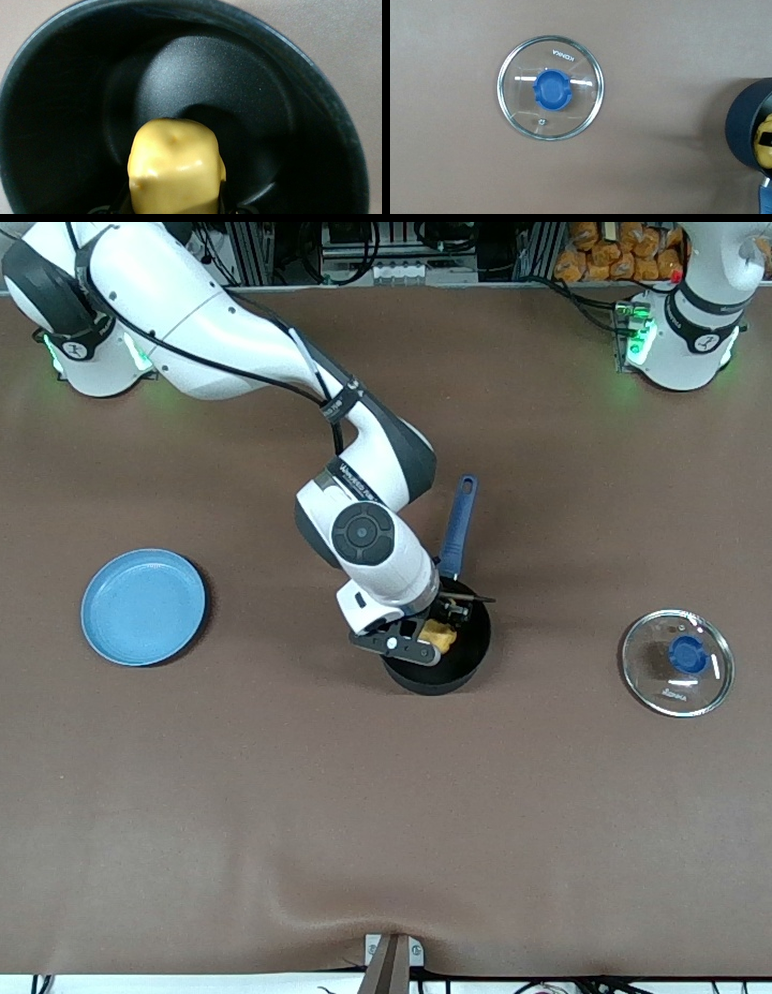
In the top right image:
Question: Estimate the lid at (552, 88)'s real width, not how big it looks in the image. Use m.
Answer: 0.173m.

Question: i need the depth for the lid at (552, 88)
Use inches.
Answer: 21.5in.

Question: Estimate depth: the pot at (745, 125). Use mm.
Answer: 560mm.

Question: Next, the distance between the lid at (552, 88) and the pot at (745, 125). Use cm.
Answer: 30.1cm.

